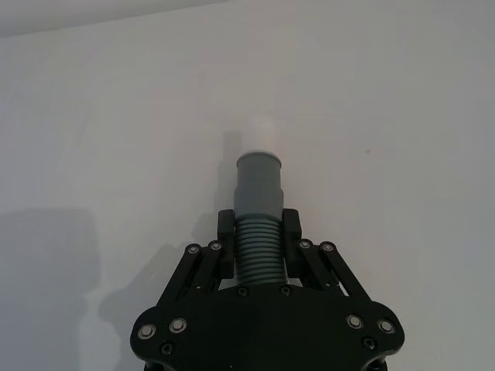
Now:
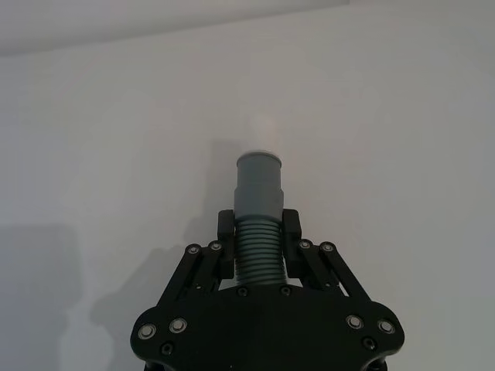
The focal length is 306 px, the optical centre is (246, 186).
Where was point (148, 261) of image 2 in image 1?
[155, 257]
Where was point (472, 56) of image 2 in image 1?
out of view
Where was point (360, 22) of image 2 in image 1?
out of view
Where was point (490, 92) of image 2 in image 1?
out of view
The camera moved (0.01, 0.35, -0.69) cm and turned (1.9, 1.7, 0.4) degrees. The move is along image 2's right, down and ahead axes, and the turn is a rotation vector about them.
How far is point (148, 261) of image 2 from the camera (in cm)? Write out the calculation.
Same point in image 1: (155, 257)
Lens distortion: small
Without the rotation = (155, 257) rotated by (-1.9, -1.7, -0.4) degrees = (145, 269)
Shift in y = 269 - 261 = 8 px, too small to triangulate
Depth ≈ 19.6 cm
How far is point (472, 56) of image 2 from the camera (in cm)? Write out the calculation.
Same point in image 1: out of view, so can't triangulate
Depth ≈ 30.4 cm
